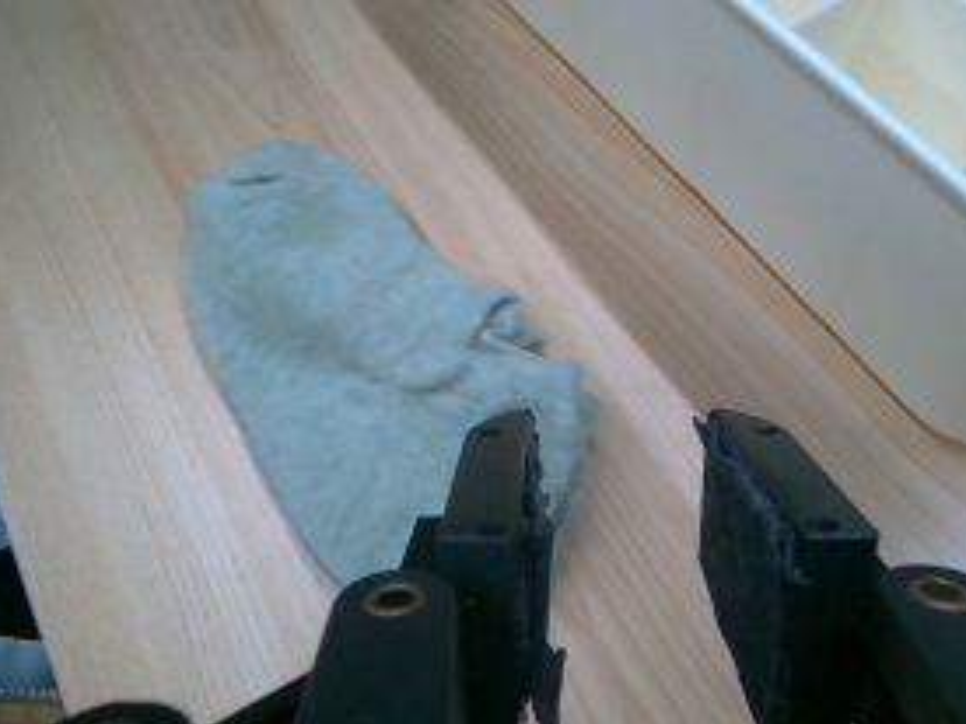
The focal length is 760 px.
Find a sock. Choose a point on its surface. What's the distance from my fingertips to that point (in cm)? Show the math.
Where the fingertips would meet: at (615, 463), depth ≈ 11.2 cm
Sock: at (358, 368), depth ≈ 20.5 cm
Forward = object depth - fingertip depth = 20.5 - 11.2 = 9.3 cm
Right of the fingertips ≈ -6.2 cm
Down from the fingertips ≈ -2.0 cm
Total distance = √(forward² + right² + down²) = √(9.3² + (-6.2)² + (-2.0)²) = 11.4 cm
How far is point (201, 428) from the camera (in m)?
0.217
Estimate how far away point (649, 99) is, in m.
0.214
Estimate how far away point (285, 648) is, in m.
0.190
